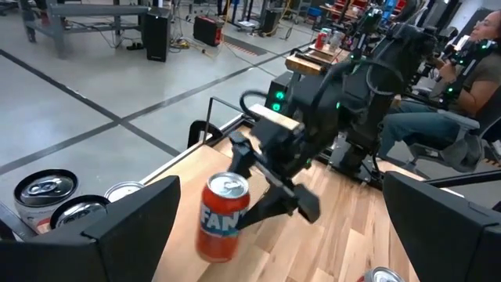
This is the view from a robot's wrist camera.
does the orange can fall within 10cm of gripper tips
no
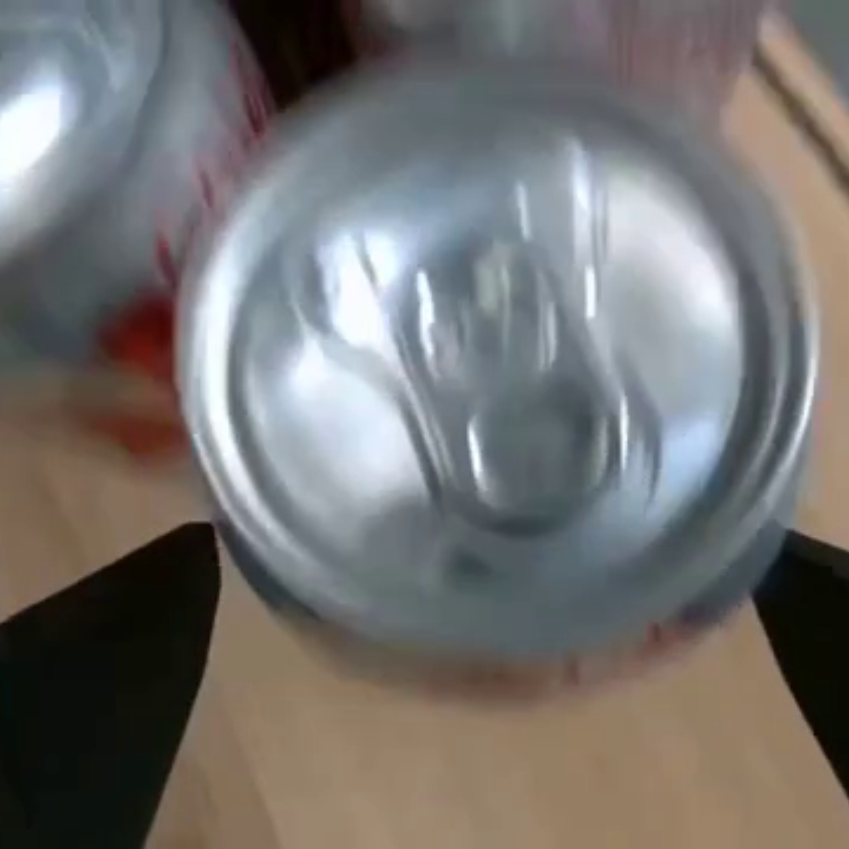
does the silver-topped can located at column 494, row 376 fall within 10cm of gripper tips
yes
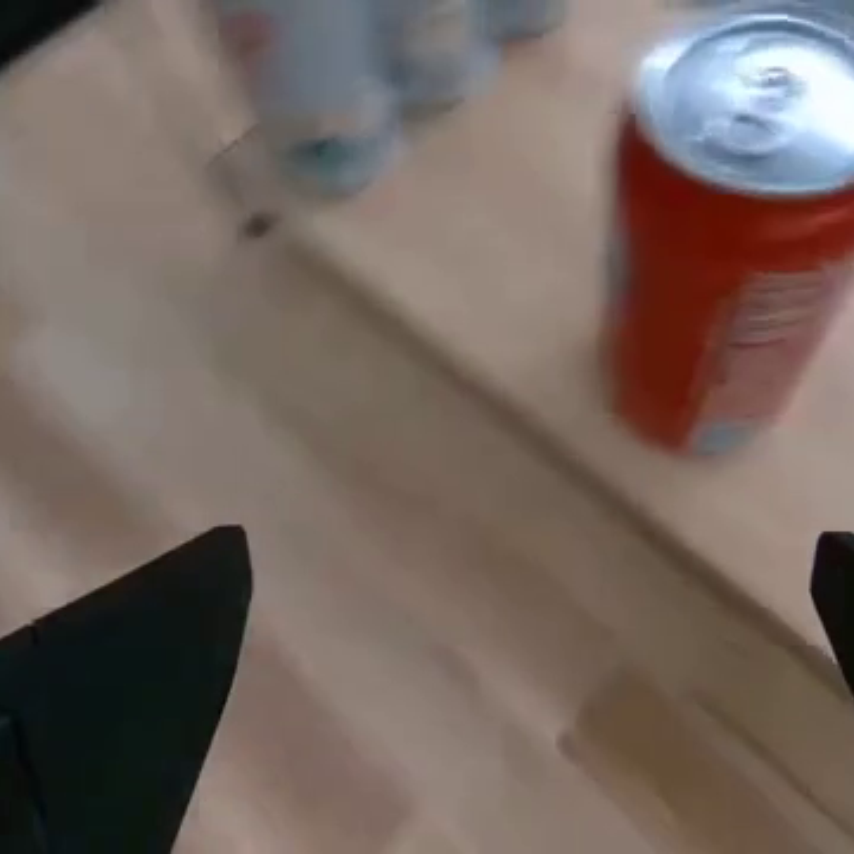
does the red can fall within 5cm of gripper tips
no
